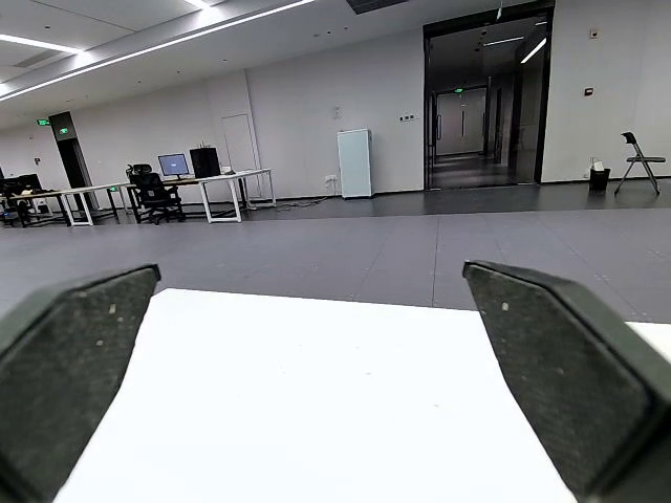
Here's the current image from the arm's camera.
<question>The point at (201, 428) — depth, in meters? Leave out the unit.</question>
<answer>0.320</answer>
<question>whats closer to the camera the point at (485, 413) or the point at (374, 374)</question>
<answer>point at (485, 413)</answer>
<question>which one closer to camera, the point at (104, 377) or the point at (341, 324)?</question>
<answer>point at (104, 377)</answer>
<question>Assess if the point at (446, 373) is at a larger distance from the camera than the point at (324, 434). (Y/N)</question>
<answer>Y.</answer>
